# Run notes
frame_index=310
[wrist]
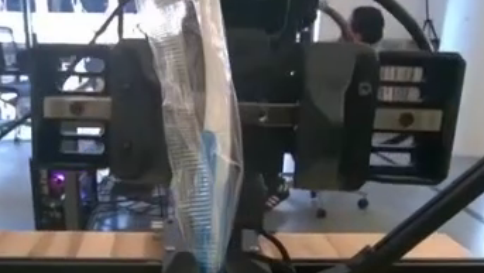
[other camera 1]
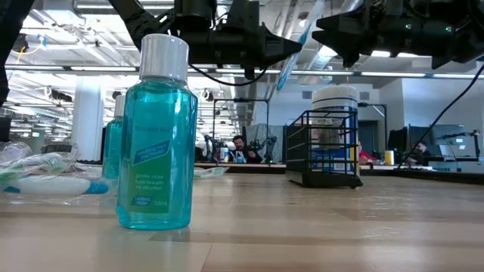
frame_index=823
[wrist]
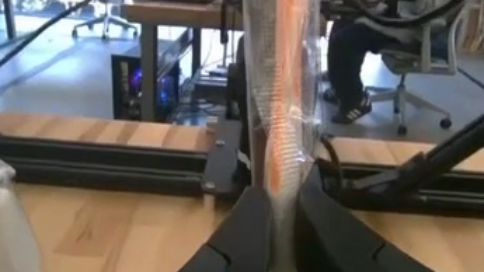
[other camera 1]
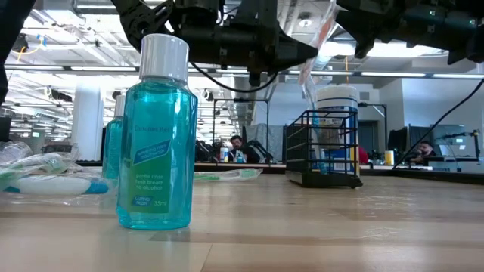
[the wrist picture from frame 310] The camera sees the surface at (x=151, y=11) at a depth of 0.109 meters.
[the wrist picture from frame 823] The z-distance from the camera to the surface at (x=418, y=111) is 3.005 meters.
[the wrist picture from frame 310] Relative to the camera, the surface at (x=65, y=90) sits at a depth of 0.194 meters.
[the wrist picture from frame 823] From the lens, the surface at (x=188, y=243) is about 0.416 meters away.
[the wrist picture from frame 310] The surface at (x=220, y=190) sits 0.098 meters from the camera.
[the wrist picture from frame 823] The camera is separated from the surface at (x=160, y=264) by 0.388 meters.
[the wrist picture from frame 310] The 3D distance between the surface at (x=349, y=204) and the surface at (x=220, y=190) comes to 3.102 meters.
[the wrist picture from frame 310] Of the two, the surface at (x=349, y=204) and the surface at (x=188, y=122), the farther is the surface at (x=349, y=204).
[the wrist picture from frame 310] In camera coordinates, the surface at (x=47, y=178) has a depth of 2.146 meters.
